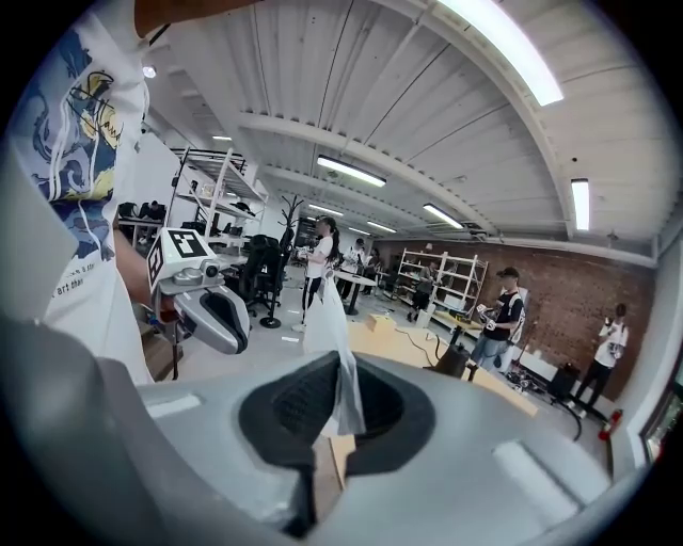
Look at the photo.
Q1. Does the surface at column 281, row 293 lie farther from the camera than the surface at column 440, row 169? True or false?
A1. true

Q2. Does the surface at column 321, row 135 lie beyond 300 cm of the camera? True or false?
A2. false

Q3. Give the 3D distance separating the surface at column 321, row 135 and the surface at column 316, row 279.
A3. The direct distance between the surface at column 321, row 135 and the surface at column 316, row 279 works out to 202 cm.

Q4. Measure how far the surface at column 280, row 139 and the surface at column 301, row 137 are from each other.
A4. From the surface at column 280, row 139 to the surface at column 301, row 137 it is 73 cm.

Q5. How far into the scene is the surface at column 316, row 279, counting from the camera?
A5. In camera coordinates, the surface at column 316, row 279 has a depth of 193 cm.

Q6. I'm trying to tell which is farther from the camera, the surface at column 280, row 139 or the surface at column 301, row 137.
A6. Out of the surface at column 280, row 139 and the surface at column 301, row 137, the one further from the camera is the surface at column 280, row 139.

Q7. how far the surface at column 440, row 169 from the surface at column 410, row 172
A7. The vector from the surface at column 440, row 169 to the surface at column 410, row 172 has a length of 48 cm.

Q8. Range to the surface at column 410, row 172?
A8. The camera depth at the surface at column 410, row 172 is 230 cm.

